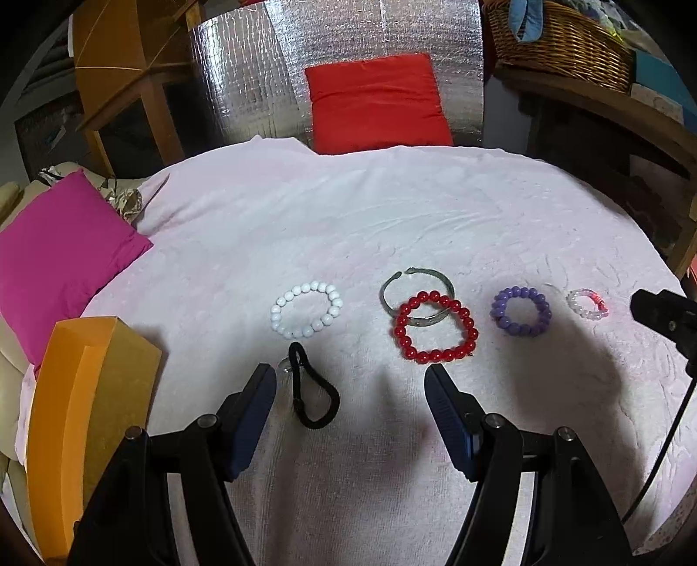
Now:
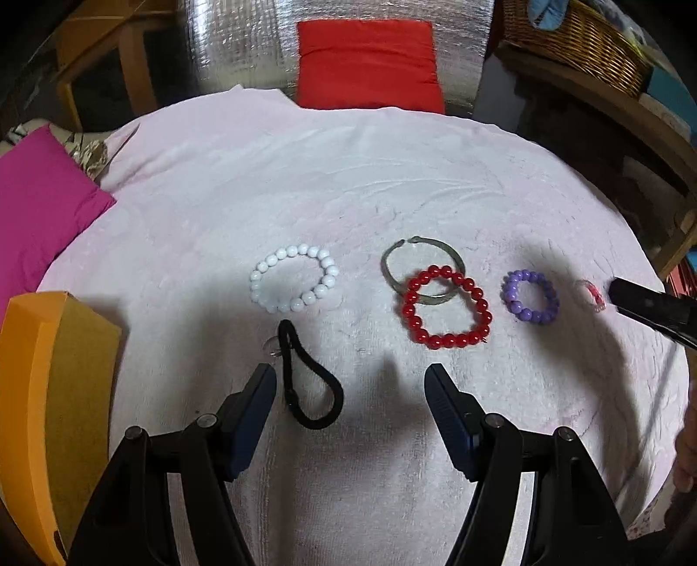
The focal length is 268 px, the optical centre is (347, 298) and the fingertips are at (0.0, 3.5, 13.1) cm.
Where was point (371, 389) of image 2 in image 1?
[365, 398]
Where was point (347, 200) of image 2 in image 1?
[353, 241]
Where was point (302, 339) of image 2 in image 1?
[310, 358]
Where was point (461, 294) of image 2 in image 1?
[451, 315]
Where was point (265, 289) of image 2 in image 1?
[283, 320]
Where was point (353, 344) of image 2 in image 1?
[352, 361]
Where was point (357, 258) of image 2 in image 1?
[359, 291]
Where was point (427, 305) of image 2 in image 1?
[419, 327]
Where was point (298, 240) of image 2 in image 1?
[310, 278]
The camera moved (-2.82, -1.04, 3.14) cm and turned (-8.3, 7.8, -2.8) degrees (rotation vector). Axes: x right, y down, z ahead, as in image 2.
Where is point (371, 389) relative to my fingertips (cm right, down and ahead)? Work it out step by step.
Match in image 1: (365, 398)
Lens distortion: small
With the camera's turn undone = (365, 398) rotated by (8.3, -7.8, 2.8) degrees = (325, 356)
Parallax in x = 325 - 371 = -46 px
Pixels from centre = 325 - 347 = -22 px
Depth = (focal length × move right - pixels from centre × move ahead) / parallax = (268 × (-2.82) - (-22) × 3.14) / (-46) = (-755.76 - (-69.08)) / (-46) = -686.68 / (-46) = 14.9 cm
Right of the camera ≈ 1.4 cm
Down from the camera ≈ 5.3 cm
From the fingertips = (right, down, depth) - fingertips = (1.4, 5.3, 14.9) - (0.0, 3.5, 13.1) = (1.4, 1.8, 1.8) cm
If I closed now, would that point be between the fingertips? no
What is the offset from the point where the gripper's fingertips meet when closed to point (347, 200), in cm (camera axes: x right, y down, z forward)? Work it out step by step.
Match in image 1: (353, 241)
Lens distortion: small
With the camera's turn undone = (353, 241) rotated by (8.3, -7.8, 2.8) degrees = (320, 198)
Parallax in x = 320 - 347 = -27 px
Pixels from centre = 320 - 347 = -27 px
Depth = (focal length × move right - pixels from centre × move ahead) / parallax = (268 × (-2.82) - (-27) × 3.14) / (-27) = (-755.76 - (-84.78)) / (-27) = -670.98 / (-27) = 24.9 cm
Right of the camera ≈ 0.0 cm
Down from the camera ≈ -9.6 cm
From the fingertips = (right, down, depth) - fingertips = (0.0, -9.6, 24.9) - (0.0, 3.5, 13.1) = (0.0, -13.1, 11.8) cm
If I closed now, would that point be between the fingertips? no
